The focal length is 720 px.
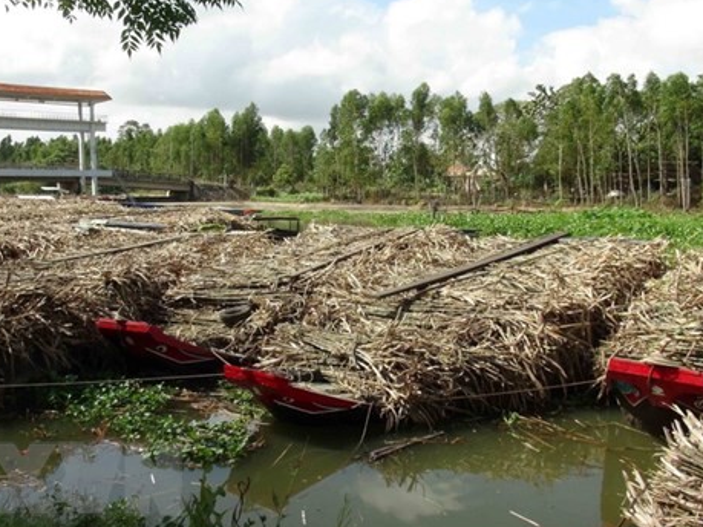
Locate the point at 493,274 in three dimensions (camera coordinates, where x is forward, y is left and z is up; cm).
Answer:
(1125, -222, -18)

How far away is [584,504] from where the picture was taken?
7.32 m

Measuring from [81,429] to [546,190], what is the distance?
43316 millimetres

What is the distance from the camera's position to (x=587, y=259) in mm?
11657

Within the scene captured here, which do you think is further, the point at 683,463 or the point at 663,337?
the point at 663,337

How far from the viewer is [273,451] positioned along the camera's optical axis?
8385 millimetres

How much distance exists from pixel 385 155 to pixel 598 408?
45.1 m

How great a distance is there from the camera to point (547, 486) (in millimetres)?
7793

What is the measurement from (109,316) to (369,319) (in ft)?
13.3

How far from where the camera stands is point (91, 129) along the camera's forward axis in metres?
53.5

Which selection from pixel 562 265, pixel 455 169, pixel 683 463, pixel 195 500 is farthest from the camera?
pixel 455 169

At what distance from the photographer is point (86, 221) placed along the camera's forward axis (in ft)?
69.1

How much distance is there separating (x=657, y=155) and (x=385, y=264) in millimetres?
37566

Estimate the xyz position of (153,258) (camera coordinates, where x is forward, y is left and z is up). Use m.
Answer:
(13.78, 3.82, 0.10)

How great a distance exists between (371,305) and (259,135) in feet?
194

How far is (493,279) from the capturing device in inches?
433

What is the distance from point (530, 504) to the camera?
727 centimetres

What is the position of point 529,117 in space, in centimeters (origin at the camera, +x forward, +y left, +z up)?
(4712, -1161, 957)

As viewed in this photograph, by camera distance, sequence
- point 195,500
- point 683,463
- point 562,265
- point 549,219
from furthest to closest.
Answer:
point 549,219 → point 562,265 → point 683,463 → point 195,500

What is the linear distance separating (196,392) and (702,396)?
6566 mm

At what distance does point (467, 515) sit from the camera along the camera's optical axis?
6.99 meters

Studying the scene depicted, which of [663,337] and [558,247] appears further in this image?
[558,247]

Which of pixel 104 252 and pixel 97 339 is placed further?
pixel 104 252
